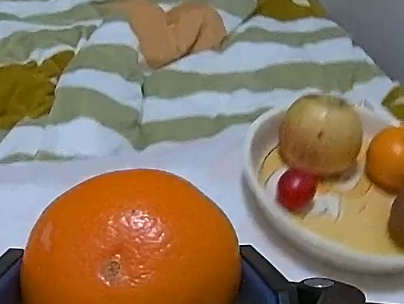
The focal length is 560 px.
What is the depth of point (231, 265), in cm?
13.0
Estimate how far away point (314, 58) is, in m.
1.00
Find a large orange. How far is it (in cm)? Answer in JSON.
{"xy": [129, 276], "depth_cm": 12.0}
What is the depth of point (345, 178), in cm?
46.1
